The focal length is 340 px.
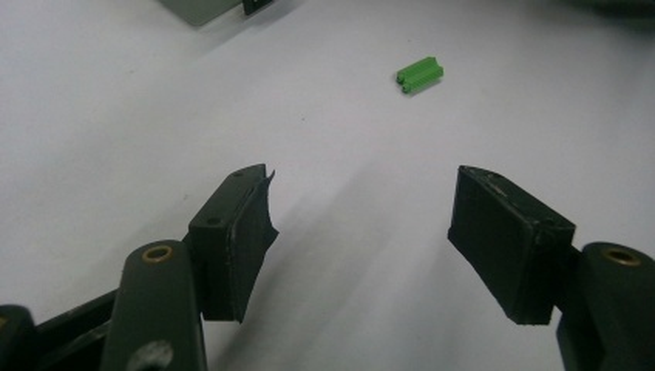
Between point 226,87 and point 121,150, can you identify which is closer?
point 121,150

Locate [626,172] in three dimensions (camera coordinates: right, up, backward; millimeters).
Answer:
(150, 7, -167)

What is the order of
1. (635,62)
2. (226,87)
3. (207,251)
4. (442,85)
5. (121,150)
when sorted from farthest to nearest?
(635,62) > (442,85) > (226,87) > (121,150) > (207,251)

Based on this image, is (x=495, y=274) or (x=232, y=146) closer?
(x=495, y=274)

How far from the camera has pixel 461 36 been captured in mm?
191

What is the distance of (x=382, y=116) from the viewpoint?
0.157m

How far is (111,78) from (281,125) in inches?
2.98

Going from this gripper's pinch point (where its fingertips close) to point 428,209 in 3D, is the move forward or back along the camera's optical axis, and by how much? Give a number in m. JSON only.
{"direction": "forward", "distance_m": 0.028}

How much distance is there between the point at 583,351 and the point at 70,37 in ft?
0.678

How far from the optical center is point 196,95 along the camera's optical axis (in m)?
0.146

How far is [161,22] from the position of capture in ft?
0.527

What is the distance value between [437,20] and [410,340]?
173mm

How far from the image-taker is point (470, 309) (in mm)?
124

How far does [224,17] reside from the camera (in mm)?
168

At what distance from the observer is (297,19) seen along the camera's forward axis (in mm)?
176

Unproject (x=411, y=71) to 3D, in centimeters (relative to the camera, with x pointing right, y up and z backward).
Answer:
(4.2, 5.7, -16.7)

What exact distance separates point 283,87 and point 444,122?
0.078m

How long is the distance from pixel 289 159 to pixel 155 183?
0.052 metres

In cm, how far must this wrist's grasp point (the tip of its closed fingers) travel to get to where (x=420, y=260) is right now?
4.2

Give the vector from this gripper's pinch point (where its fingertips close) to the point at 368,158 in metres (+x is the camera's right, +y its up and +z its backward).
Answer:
(0.008, 0.014, -0.034)

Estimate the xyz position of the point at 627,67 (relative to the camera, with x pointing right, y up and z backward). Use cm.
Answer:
(18.3, 7.2, -20.3)

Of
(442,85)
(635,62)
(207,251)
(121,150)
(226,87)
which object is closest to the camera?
(207,251)

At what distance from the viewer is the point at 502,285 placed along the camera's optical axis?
0.251 feet

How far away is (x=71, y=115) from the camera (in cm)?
13.2

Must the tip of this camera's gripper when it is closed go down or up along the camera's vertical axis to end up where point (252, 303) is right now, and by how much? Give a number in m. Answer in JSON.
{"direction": "down", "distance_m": 0.038}

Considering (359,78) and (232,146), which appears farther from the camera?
(359,78)

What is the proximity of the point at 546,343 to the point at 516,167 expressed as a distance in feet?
0.248
